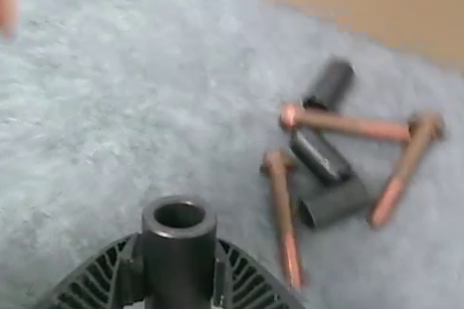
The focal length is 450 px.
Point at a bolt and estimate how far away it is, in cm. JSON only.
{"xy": [278, 162], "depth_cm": 24.8}
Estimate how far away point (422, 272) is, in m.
0.230
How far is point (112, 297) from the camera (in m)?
0.100
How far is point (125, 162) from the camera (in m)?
0.270
